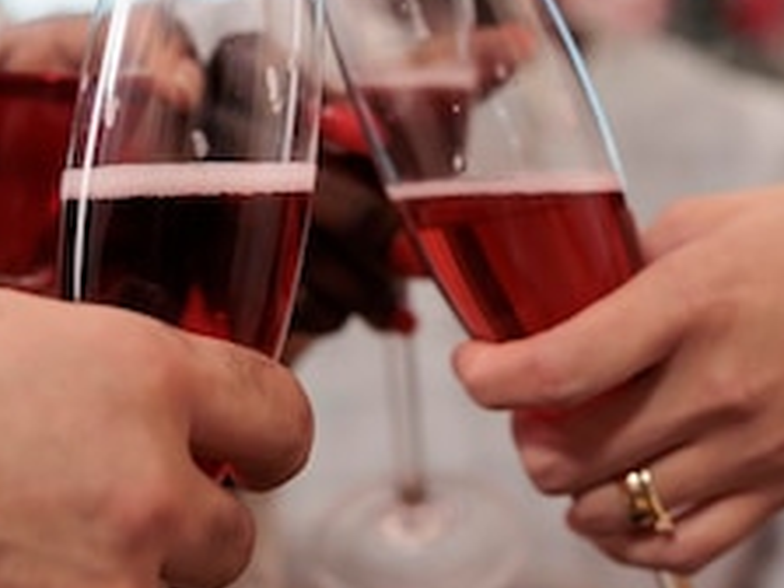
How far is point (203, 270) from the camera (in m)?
0.609
